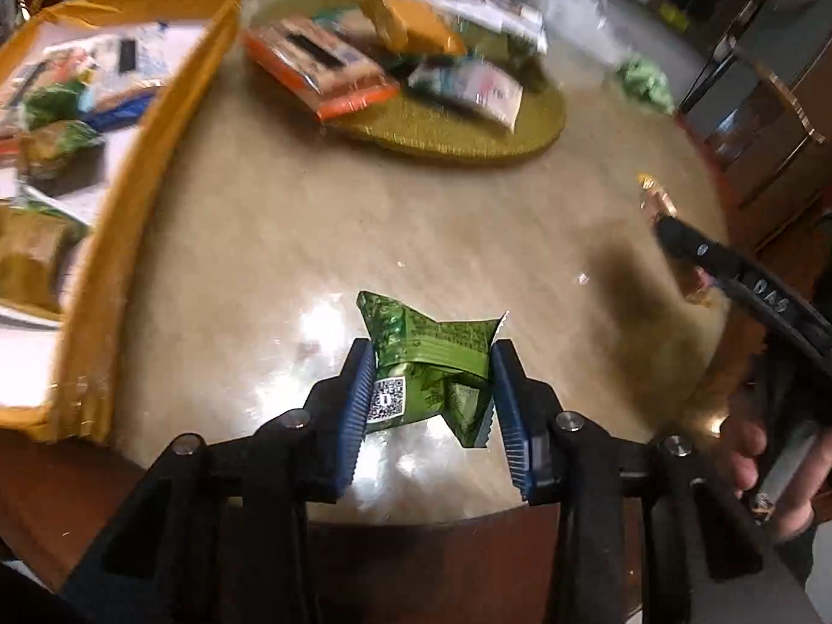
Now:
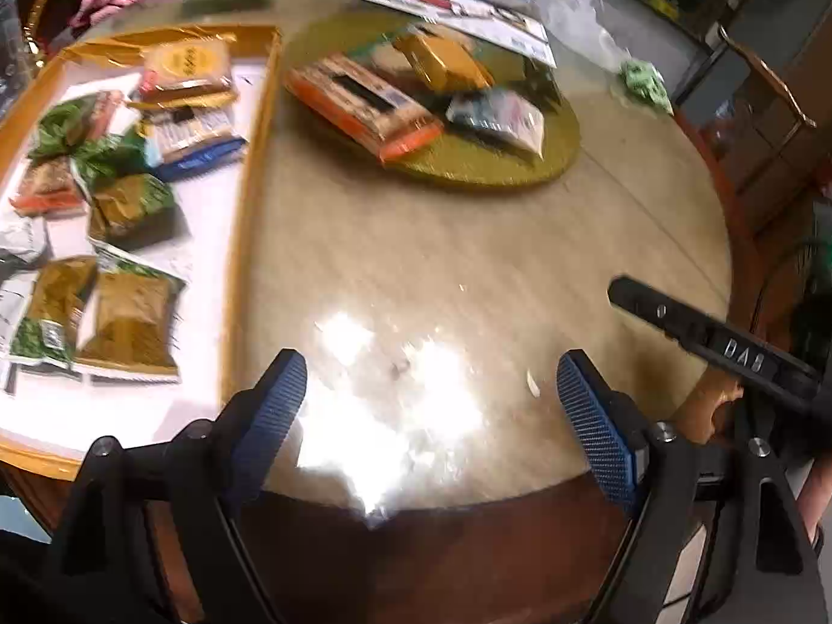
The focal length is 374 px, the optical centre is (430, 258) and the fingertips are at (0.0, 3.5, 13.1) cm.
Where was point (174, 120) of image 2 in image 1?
[117, 71]
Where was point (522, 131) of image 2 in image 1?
[493, 101]
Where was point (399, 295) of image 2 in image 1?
[323, 266]
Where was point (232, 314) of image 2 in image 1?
[98, 255]
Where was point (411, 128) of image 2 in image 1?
[359, 86]
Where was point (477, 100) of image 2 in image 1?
[445, 68]
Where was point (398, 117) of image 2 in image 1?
[345, 73]
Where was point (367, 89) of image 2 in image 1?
[320, 47]
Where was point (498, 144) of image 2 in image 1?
[465, 114]
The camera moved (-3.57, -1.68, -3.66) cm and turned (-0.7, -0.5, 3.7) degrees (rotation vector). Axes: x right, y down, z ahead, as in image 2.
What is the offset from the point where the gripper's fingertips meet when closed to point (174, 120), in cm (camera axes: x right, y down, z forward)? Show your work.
Match in image 1: (117, 71)
Lens distortion: too large to triangulate
Depth by eye ≈ 18.1 cm
Right of the camera ≈ -16.0 cm
Down from the camera ≈ -8.6 cm
Offset = (right, down, depth) - fingertips = (-16.0, -8.6, 18.1) - (0.0, 3.5, 13.1) = (-16.0, -12.1, 5.0) cm
Between the fingers? no
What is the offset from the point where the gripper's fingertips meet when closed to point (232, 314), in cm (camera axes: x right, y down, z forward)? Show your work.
Match in image 1: (98, 255)
Lens distortion: too large to triangulate
Depth by eye ≈ 12.6 cm
Right of the camera ≈ -7.5 cm
Down from the camera ≈ 2.1 cm
Offset = (right, down, depth) - fingertips = (-7.5, 2.1, 12.6) - (0.0, 3.5, 13.1) = (-7.5, -1.4, -0.5) cm
Between the fingers? no
